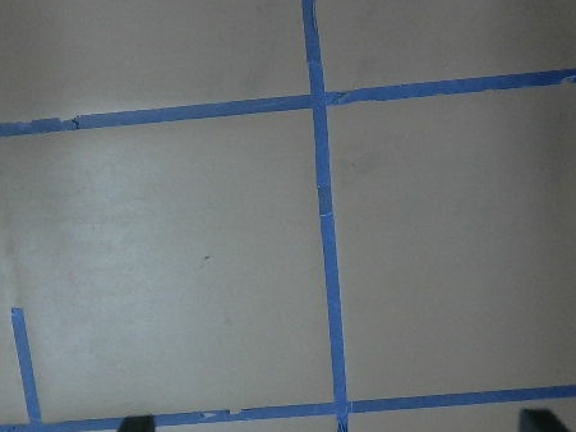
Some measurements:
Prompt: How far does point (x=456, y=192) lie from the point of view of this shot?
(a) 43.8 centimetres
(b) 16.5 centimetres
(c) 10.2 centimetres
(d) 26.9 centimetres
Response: (a) 43.8 centimetres

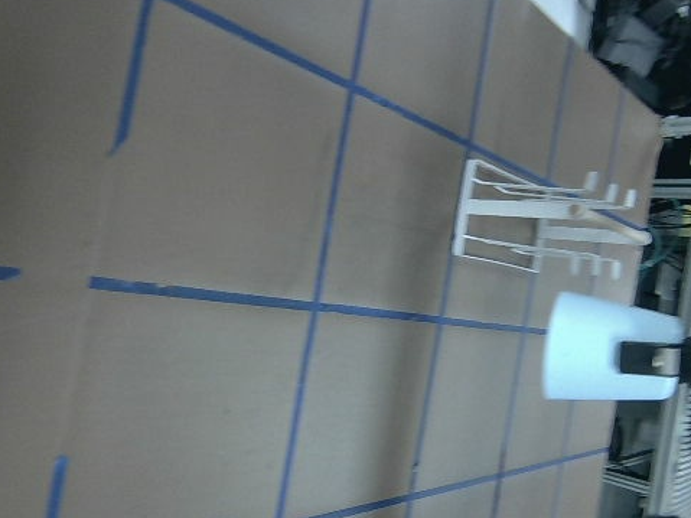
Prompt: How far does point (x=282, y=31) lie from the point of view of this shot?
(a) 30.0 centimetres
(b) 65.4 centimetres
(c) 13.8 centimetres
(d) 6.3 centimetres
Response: (b) 65.4 centimetres

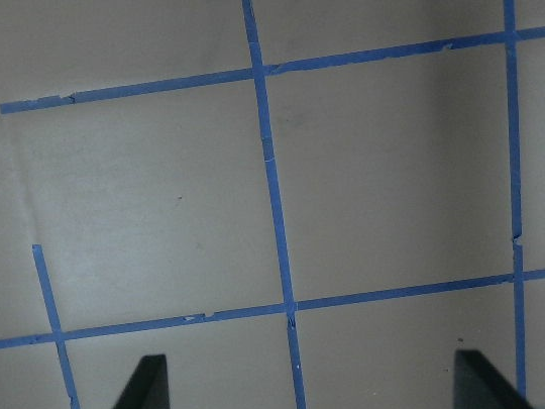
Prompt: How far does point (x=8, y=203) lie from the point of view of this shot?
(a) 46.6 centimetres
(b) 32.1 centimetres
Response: (a) 46.6 centimetres

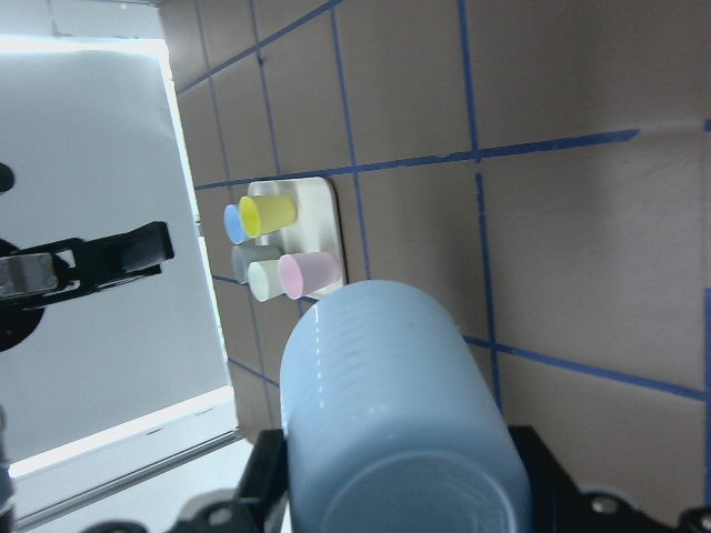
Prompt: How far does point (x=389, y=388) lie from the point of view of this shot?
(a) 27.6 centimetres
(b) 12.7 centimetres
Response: (b) 12.7 centimetres

